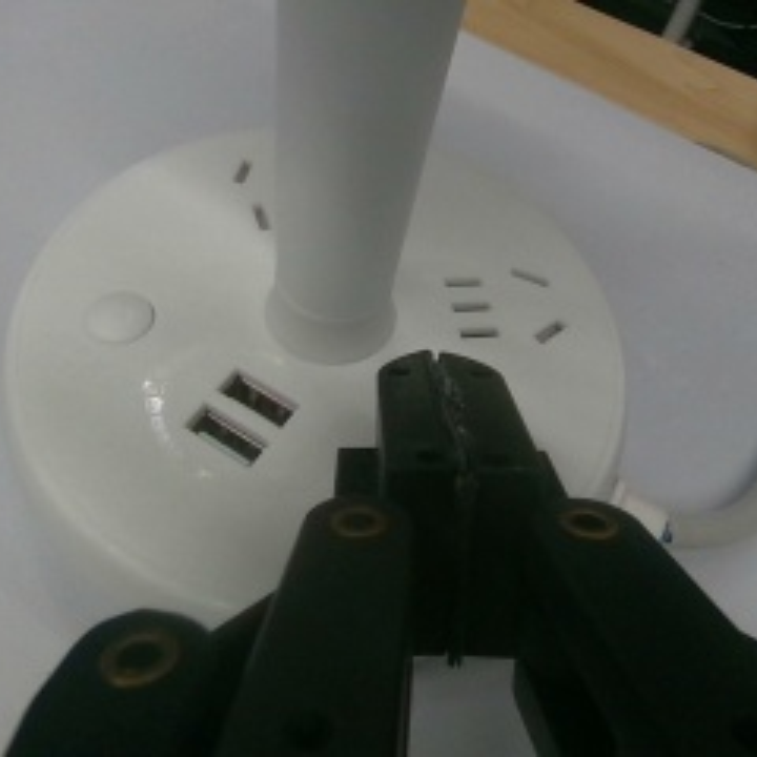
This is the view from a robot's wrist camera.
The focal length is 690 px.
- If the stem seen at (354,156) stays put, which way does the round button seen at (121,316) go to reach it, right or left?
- Right.
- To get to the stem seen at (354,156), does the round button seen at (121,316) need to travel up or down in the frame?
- Up.
